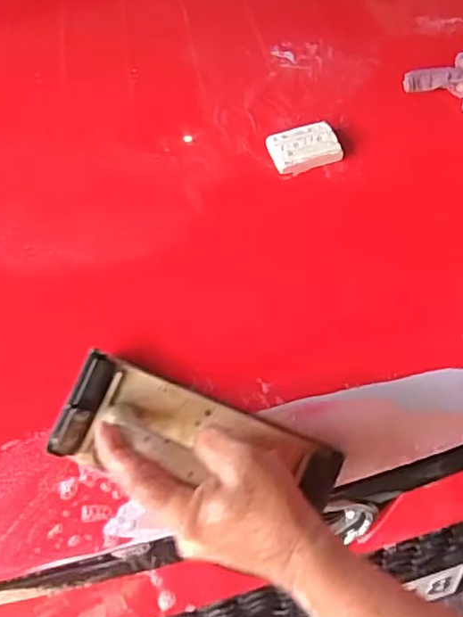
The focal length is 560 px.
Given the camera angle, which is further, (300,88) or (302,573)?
(300,88)

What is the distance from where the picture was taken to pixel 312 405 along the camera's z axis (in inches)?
19.97

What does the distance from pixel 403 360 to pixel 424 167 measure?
211 millimetres

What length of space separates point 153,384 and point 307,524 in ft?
0.56

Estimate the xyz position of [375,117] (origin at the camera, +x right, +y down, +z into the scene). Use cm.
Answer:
(16.2, -21.7, 59.2)

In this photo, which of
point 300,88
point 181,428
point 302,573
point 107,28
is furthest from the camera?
point 107,28

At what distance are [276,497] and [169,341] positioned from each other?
176 mm

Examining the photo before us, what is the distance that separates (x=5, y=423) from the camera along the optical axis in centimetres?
52.8

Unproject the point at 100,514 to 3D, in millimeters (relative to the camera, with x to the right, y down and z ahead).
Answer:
(-101, 158, 519)

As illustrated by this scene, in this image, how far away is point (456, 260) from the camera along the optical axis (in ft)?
1.78

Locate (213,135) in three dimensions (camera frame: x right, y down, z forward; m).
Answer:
(-0.019, -0.193, 0.604)

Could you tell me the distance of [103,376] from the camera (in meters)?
0.49

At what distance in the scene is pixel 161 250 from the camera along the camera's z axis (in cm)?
55.1

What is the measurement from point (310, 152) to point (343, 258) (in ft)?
0.38

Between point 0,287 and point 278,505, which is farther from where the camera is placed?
point 0,287

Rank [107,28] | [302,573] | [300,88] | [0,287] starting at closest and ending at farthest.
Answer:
1. [302,573]
2. [0,287]
3. [300,88]
4. [107,28]

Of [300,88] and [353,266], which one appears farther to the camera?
[300,88]

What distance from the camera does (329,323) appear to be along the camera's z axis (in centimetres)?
53.4

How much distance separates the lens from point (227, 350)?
0.52 m

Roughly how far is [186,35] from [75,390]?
1.82 m

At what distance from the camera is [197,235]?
55.4 centimetres

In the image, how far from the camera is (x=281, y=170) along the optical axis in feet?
1.85

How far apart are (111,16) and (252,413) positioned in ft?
5.78
